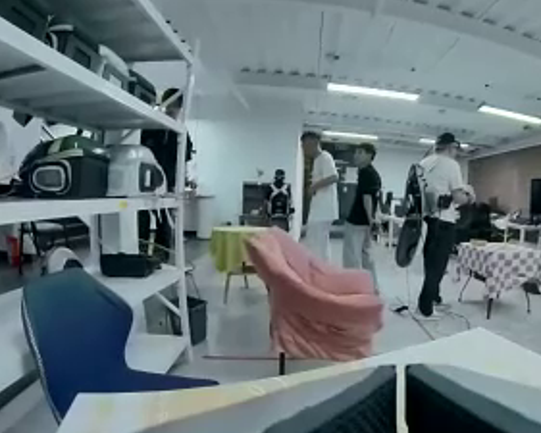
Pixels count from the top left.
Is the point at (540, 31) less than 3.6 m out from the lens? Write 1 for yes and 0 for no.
1
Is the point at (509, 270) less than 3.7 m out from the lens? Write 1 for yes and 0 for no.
1
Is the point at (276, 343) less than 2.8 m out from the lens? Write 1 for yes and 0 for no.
1
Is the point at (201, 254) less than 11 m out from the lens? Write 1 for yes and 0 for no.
1
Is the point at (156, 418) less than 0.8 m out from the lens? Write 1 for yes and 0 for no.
1
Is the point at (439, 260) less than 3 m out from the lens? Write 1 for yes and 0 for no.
1
